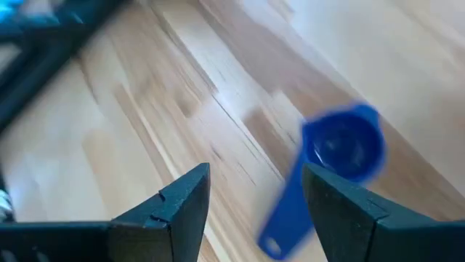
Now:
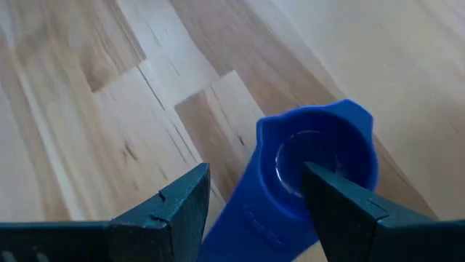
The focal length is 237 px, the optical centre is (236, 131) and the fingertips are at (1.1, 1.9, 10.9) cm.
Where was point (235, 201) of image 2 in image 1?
[292, 185]
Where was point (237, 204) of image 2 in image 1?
[294, 186]
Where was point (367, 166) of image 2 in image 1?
[378, 148]
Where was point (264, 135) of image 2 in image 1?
[307, 135]
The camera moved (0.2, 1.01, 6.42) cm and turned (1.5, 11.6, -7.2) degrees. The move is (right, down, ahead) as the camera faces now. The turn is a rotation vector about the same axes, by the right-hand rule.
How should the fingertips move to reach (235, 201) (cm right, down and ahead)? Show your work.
Match in image 1: (292, 185)
Lens distortion: small
Corrected for the turn = (292, 185) rotated by (-1.5, -11.6, 7.2) degrees = (236, 194)
Parallax in y = 194 - 201 = -7 px, too small to triangulate
Estimated depth ≈ 11.0 cm
Right of the camera = (x - centre x) · depth / focal length = (235 - 236) · 11.0 / 237 = 0.0 cm
Down from the camera = (y - centre y) · depth / focal length = (201 - 131) · 11.0 / 237 = 3.2 cm
From the fingertips = (right, down, depth) - fingertips = (0.0, 3.2, 11.0) - (1.1, 1.9, 10.9) = (-1.1, 1.3, 0.1) cm
Between the fingers? maybe
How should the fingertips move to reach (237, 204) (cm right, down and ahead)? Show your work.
Match in image 1: (294, 186)
Lens distortion: small
Corrected for the turn = (294, 186) rotated by (-1.5, -11.6, 7.2) degrees = (238, 195)
Parallax in y = 195 - 204 = -9 px, too small to triangulate
Estimated depth ≈ 11.0 cm
Right of the camera = (x - centre x) · depth / focal length = (237 - 236) · 11.0 / 237 = 0.0 cm
Down from the camera = (y - centre y) · depth / focal length = (204 - 131) · 11.0 / 237 = 3.4 cm
From the fingertips = (right, down, depth) - fingertips = (0.0, 3.4, 11.0) - (1.1, 1.9, 10.9) = (-1.1, 1.5, 0.1) cm
Between the fingers? maybe
